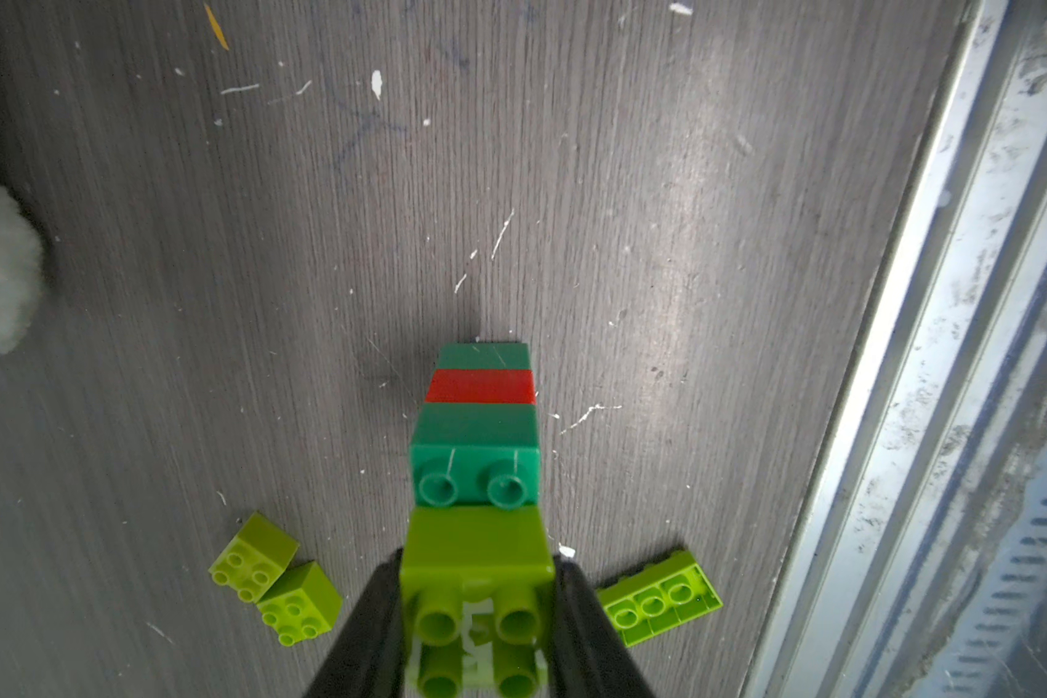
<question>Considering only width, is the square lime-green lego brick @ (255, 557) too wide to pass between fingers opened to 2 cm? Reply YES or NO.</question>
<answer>YES</answer>
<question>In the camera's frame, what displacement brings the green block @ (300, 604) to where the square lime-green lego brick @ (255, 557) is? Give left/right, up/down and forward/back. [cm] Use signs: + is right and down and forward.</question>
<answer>[-2.2, -2.6, -0.5]</answer>
